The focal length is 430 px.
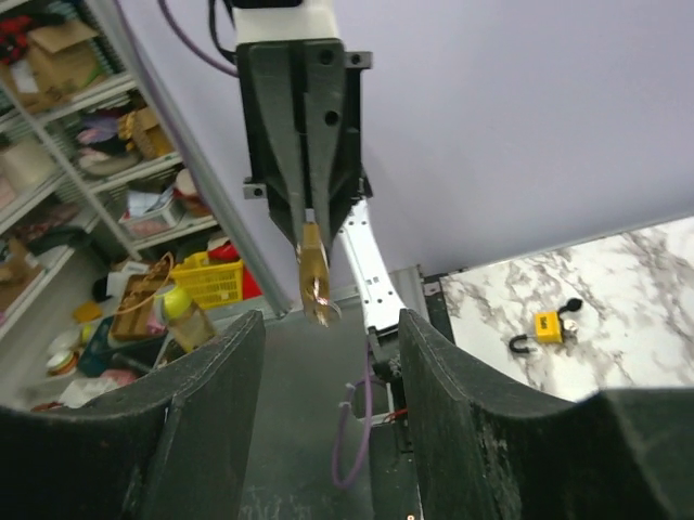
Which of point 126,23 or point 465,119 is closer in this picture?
point 126,23

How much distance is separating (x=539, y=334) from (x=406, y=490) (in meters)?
0.294

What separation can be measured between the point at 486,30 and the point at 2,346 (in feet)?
8.394

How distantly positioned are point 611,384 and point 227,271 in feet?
5.479

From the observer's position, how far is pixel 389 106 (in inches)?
26.75

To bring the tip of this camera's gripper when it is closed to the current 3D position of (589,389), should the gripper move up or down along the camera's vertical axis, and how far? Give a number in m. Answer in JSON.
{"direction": "down", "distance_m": 0.151}

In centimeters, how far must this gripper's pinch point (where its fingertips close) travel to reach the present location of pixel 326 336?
66.9

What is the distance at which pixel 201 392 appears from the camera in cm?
8.0

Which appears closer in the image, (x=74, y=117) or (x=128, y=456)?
(x=128, y=456)

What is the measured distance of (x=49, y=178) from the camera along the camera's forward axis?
2.209 meters

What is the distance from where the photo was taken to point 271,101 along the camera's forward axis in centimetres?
22.8

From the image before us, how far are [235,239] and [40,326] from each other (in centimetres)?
219.4

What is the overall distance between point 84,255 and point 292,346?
8.233 ft

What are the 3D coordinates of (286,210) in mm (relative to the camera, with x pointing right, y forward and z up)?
(-38, 258, 31)

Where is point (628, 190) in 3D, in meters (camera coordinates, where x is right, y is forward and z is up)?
(0.506, 0.766, 0.131)

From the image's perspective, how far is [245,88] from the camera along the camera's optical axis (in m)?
0.241

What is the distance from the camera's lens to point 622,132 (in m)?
0.704

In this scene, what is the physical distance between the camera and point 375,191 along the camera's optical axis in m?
0.774

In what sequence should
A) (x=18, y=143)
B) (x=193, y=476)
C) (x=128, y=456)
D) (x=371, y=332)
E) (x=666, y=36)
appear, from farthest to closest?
1. (x=18, y=143)
2. (x=666, y=36)
3. (x=371, y=332)
4. (x=193, y=476)
5. (x=128, y=456)

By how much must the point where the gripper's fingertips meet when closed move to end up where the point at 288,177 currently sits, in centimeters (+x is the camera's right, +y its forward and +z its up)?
(-2.6, 7.4, 6.4)

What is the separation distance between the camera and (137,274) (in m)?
2.249

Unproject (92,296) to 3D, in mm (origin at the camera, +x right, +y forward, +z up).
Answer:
(-1662, 2727, -220)

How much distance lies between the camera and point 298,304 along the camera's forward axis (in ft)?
2.969

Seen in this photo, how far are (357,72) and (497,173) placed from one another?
56.1 centimetres

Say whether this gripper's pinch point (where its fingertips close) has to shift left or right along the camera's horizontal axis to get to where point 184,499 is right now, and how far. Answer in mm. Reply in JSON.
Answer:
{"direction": "left", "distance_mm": 22}

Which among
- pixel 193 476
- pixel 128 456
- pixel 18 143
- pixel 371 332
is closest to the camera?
pixel 128 456

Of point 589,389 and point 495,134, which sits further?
point 495,134
